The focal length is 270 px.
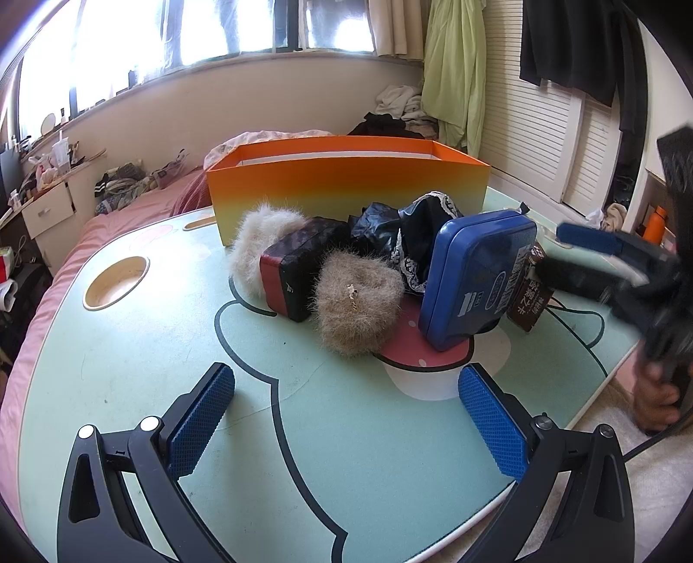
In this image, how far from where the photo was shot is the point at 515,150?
2.742 ft

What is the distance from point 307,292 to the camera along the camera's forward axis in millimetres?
141

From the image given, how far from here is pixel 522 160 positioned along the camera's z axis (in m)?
0.82

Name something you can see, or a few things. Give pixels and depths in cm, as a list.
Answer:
- orange box [347,182]: 19.3 cm
- green table [130,355]: 12.0 cm
- tan fur purse [355,303]: 11.6 cm
- pale fur pouch [264,247]: 14.2 cm
- red-and-black case [303,269]: 13.3 cm
- blue tin [477,277]: 10.1 cm

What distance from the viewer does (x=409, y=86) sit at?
1126 mm

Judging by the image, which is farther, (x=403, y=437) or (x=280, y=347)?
(x=280, y=347)

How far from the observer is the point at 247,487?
0.252 feet

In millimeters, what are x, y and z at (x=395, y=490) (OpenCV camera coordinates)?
(19, 74, 78)

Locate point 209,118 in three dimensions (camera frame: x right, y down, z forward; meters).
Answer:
(-0.671, -0.855, 0.997)

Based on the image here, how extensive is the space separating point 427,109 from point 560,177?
0.69m

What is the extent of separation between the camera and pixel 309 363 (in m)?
0.12

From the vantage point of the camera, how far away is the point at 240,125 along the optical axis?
3.539ft

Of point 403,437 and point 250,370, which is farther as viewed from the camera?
point 250,370

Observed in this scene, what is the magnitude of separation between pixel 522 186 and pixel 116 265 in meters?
1.24

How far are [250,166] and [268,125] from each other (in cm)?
126.0

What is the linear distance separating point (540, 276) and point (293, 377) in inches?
5.11

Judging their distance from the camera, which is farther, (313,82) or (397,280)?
(313,82)

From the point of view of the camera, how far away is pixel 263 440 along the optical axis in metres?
0.09
